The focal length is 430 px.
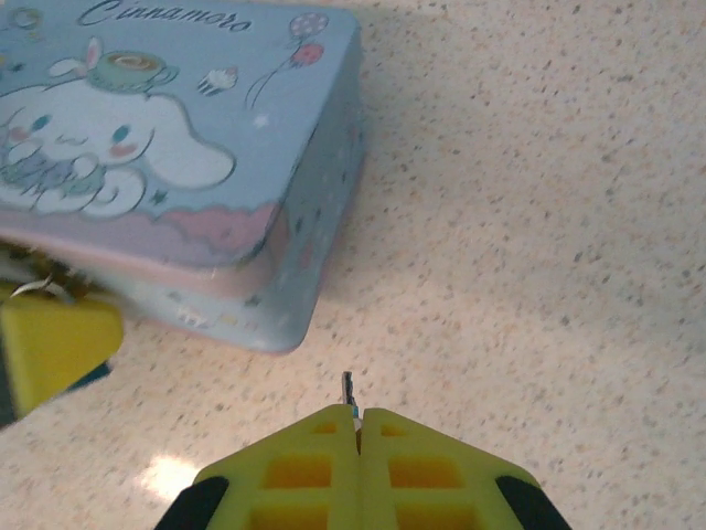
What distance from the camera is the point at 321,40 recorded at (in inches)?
6.26

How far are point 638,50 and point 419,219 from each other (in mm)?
142

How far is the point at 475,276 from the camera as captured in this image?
0.217 metres

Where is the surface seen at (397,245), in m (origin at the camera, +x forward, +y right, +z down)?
(0.227, 0.023, -0.012)

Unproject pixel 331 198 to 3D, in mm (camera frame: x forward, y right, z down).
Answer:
(175, -9, -29)

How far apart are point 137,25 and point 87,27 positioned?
0.021m

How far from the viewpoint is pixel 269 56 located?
155mm

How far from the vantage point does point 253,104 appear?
0.142 meters

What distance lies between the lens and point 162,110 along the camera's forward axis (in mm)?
144

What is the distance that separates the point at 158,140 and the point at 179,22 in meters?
0.064

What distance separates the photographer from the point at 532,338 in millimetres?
208

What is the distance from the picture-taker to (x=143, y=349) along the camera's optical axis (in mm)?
243

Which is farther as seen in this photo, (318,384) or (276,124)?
(318,384)

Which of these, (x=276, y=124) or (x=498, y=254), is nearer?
(x=276, y=124)

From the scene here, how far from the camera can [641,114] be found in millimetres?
215

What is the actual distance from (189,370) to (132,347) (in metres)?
0.038

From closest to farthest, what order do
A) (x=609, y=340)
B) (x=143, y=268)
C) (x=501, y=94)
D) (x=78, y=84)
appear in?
1. (x=143, y=268)
2. (x=78, y=84)
3. (x=609, y=340)
4. (x=501, y=94)
